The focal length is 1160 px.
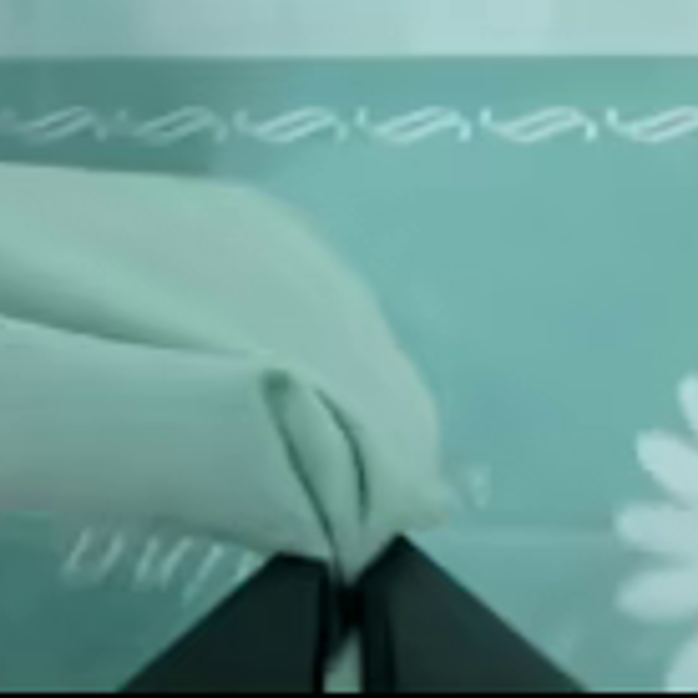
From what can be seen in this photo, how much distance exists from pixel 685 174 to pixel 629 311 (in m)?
0.043

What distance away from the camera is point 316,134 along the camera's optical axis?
1.120ft

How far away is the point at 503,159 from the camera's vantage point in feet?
1.111

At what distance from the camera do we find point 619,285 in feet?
1.111

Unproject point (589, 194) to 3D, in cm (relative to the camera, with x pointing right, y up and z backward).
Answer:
(7.0, 4.5, -33.8)

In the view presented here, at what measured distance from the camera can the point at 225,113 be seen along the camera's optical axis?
343 mm

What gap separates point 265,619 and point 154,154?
0.723 feet

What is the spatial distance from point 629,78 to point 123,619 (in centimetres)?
21.8

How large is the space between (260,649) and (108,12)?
0.833 feet

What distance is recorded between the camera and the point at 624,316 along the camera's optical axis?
0.339 meters

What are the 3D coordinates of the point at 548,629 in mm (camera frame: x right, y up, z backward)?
(59, -83, -346)

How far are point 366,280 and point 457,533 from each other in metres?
0.080

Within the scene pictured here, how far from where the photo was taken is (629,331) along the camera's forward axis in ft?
1.112

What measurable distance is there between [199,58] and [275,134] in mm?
32

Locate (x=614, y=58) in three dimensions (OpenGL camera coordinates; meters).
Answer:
(0.077, 0.084, -0.336)

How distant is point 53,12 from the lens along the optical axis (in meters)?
0.347

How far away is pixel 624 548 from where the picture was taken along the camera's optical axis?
1.121 feet

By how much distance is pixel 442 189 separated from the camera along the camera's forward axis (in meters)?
0.340
